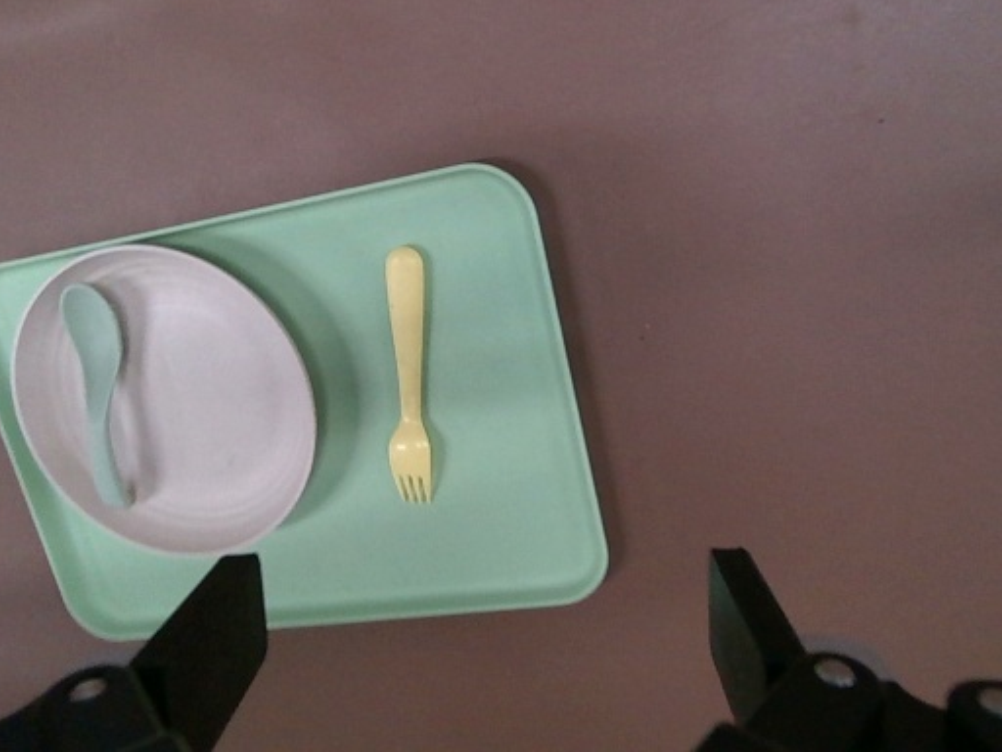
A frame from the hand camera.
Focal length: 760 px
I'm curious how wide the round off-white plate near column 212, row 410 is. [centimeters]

19.4

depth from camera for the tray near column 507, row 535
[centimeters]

45.2

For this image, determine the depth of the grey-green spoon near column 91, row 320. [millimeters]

445

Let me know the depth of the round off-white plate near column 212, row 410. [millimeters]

463

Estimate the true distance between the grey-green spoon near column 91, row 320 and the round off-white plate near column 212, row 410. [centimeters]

8.8

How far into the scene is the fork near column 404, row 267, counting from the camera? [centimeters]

42.0

